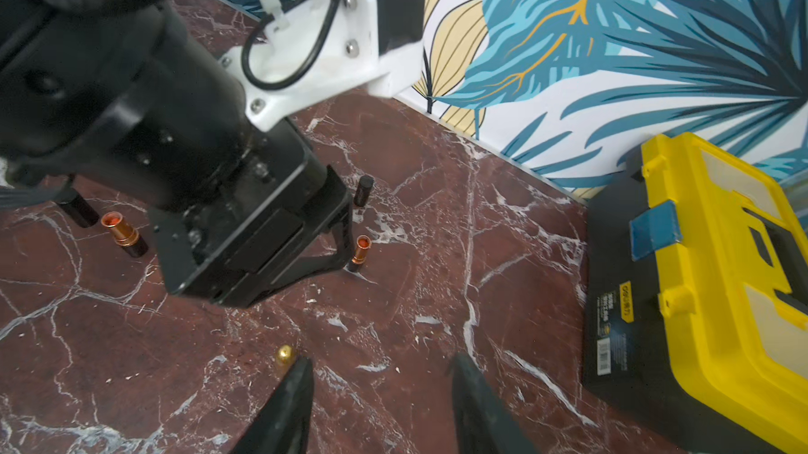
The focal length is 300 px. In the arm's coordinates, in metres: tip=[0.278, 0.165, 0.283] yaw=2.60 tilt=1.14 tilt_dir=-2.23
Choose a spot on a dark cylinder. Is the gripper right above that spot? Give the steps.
Dark cylinder: pixel (77, 208)
Spot straight below the gripper: (312, 426)
Error right in the image ≈ -0.275 m
Error up in the image ≈ 0.168 m
Image right, in the arm's axes = (cos(yaw), sin(yaw)) = (cos(2.60), sin(2.60)) = (-0.857, 0.516)
Image up, in the arm's axes = (-sin(yaw), cos(yaw)) = (-0.516, -0.857)
Move = error right * image right + error up * image up = -0.275 * (-0.857, 0.516) + 0.168 * (-0.516, -0.857) = (0.149, -0.286) m
Goal = tip + move = (0.278, 0.165) + (0.149, -0.286) = (0.427, -0.121) m
Distance to move = sqrt(0.149^2 + (-0.286)^2) = 0.322 m
Lined up (within 0.02 m)? 0.322 >= 0.02, so no
